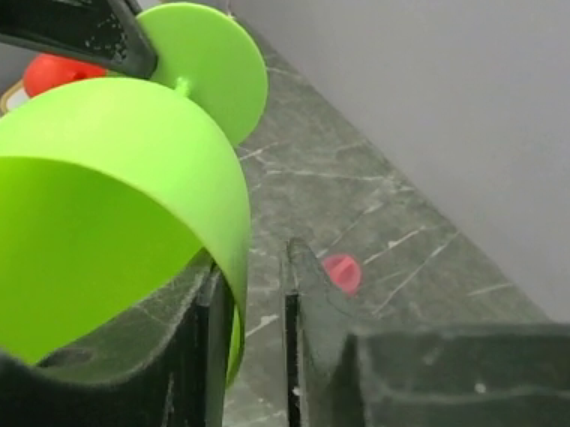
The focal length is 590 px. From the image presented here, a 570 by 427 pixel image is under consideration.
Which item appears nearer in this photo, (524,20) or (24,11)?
(24,11)

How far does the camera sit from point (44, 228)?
0.560 ft

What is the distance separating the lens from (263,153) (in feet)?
2.733

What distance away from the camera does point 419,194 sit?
2.667 feet

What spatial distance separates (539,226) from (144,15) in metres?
0.552

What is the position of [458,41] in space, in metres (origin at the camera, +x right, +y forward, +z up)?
(0.193, 0.645, 0.192)

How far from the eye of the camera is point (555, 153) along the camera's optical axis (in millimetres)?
604

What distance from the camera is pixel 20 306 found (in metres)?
0.164

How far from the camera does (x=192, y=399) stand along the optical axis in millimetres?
80

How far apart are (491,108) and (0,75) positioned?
27.11 inches

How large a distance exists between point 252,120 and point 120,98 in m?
0.125

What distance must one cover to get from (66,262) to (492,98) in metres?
0.567

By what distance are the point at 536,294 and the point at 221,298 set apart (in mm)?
688

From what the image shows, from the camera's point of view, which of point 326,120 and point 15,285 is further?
point 326,120

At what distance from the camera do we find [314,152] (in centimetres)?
84.3

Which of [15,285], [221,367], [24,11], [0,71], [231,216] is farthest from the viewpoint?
[0,71]

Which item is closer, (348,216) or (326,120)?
(348,216)

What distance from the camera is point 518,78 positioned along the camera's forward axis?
600 millimetres

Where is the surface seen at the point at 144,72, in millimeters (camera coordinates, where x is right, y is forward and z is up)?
(-62, 255, 62)

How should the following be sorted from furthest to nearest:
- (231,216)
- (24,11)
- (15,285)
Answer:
(24,11) > (15,285) > (231,216)

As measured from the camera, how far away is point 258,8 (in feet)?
3.142

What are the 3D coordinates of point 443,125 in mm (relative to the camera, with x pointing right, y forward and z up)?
(195, 723, 109)

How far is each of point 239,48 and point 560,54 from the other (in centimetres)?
41.1
